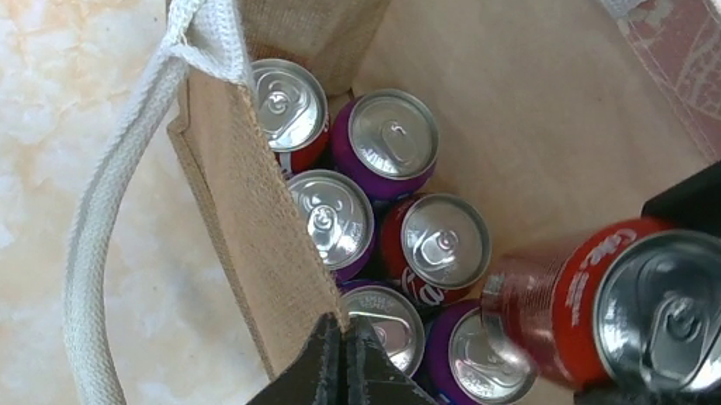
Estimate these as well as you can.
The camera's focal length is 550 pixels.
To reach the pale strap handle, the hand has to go left.
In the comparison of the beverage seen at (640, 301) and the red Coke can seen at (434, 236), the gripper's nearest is the beverage.
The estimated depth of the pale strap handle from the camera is 13.3 cm.
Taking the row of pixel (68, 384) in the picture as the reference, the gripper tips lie above it.
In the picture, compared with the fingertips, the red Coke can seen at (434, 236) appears higher.
